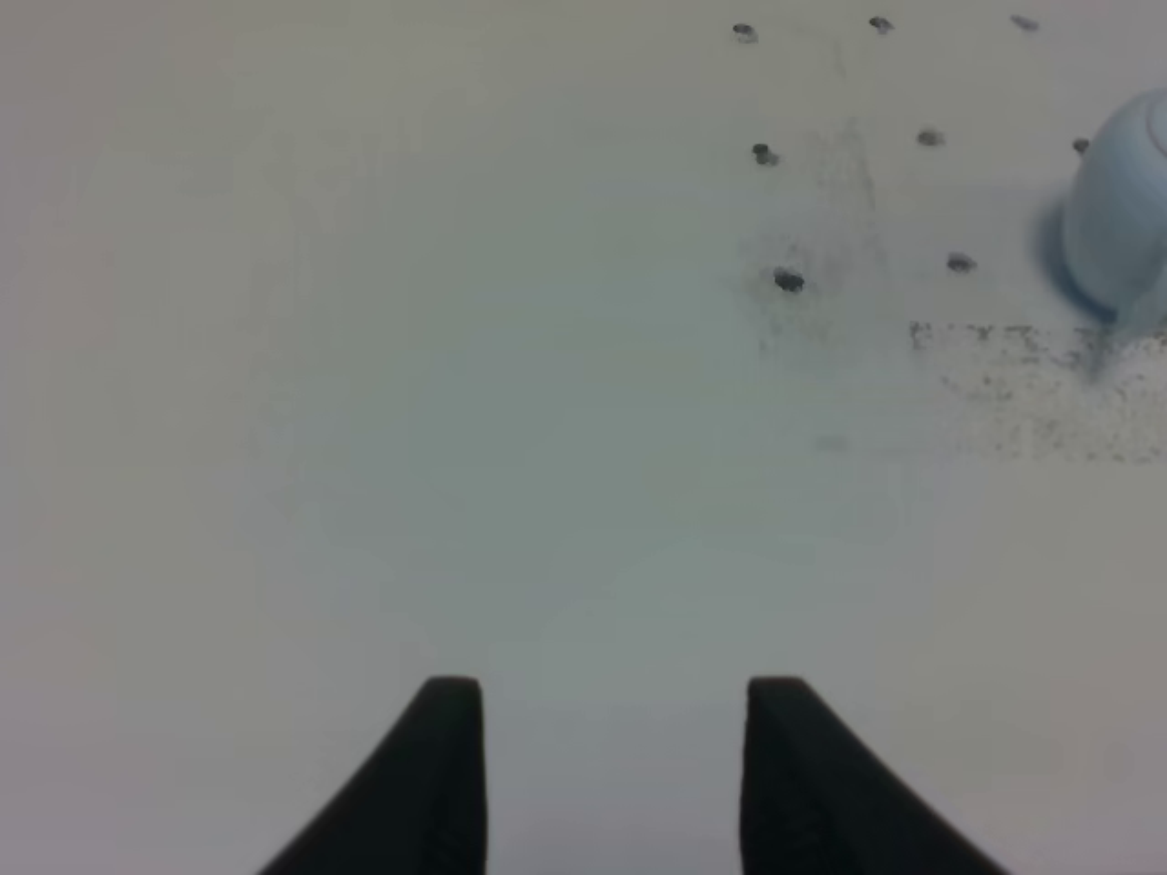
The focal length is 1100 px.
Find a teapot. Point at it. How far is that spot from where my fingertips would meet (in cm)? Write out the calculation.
Where the fingertips would meet: pixel (623, 714), depth ≈ 12.4 cm
Teapot: pixel (1124, 216), depth ≈ 39.2 cm
Ahead = object depth - fingertip depth = 39.2 - 12.4 = 26.8 cm
Right of the fingertips ≈ 18.3 cm
Down from the fingertips ≈ -11.1 cm
Straight-line distance = sqrt(ahead^2 + right^2 + down^2) = sqrt(26.8^2 + 18.3^2 + (-11.1)^2) = 34.3 cm
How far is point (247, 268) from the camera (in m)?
0.40
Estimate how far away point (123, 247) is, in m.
0.41
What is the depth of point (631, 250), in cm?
42.4
